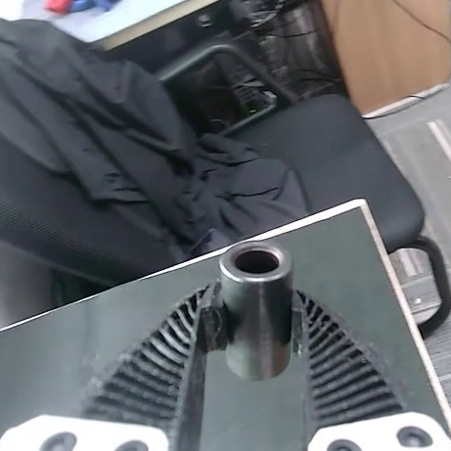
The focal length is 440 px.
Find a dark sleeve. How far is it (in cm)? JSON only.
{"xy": [255, 302], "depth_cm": 12.0}
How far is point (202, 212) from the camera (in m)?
0.883
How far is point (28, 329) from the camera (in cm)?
50.2
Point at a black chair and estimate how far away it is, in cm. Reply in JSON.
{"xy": [45, 205], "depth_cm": 59.9}
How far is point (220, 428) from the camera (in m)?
0.359
